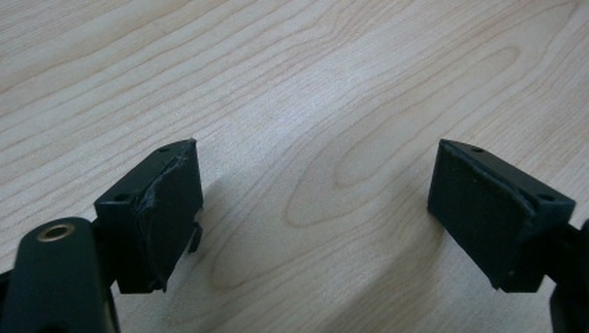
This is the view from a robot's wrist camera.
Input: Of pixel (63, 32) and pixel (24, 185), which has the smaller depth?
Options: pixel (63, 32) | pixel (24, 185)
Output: pixel (24, 185)
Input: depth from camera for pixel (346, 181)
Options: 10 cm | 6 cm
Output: 10 cm
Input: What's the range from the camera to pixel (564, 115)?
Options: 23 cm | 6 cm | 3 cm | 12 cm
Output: 12 cm
